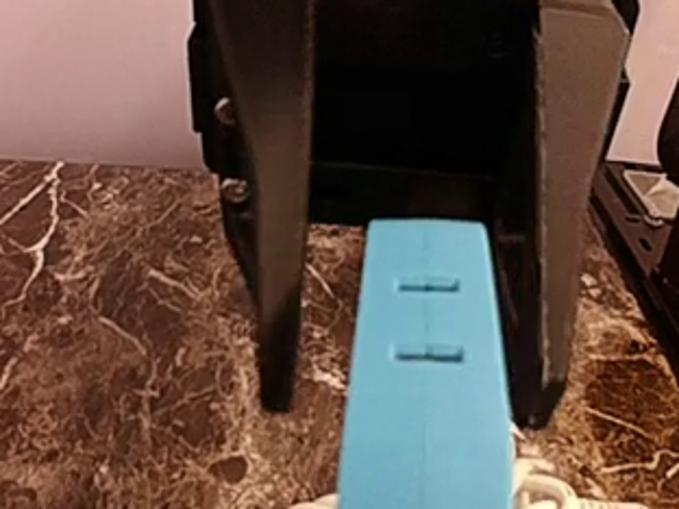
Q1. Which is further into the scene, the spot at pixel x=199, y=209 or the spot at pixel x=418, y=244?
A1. the spot at pixel x=199, y=209

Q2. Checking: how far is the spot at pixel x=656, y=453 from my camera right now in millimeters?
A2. approximately 342 mm

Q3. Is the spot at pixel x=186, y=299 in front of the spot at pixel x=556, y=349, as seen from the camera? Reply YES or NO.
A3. NO

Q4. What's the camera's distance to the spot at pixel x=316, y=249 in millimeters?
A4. approximately 479 mm

